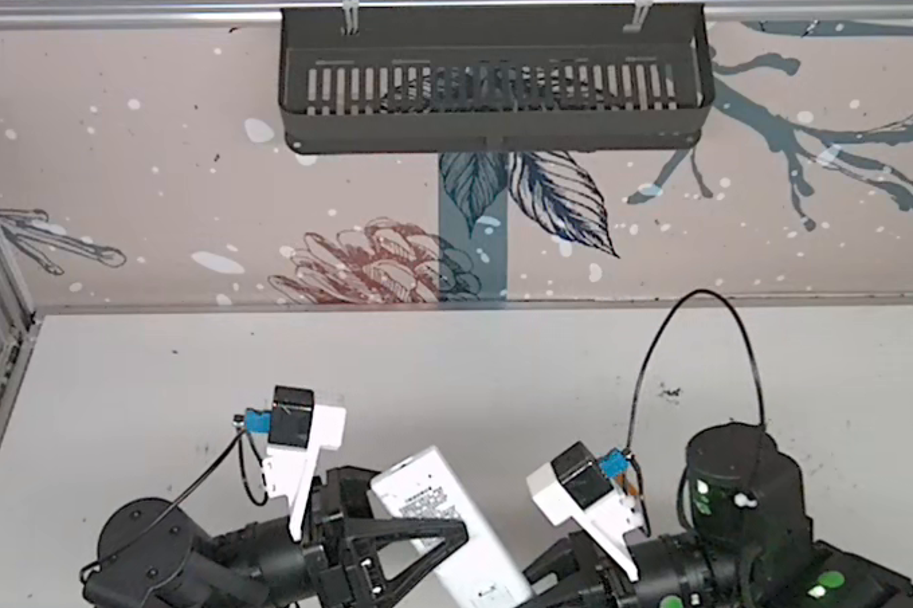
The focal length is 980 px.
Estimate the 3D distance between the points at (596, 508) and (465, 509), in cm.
8.5
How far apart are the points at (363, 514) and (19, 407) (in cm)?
66.0
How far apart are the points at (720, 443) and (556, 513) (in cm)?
11.6
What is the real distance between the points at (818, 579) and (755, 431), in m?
0.100
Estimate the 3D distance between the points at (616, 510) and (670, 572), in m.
0.059
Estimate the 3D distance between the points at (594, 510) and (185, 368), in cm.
71.2
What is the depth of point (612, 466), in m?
0.632
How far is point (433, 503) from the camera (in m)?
0.631
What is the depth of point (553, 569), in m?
0.680
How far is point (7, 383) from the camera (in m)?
1.258
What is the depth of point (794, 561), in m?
0.635
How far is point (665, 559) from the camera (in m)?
0.659
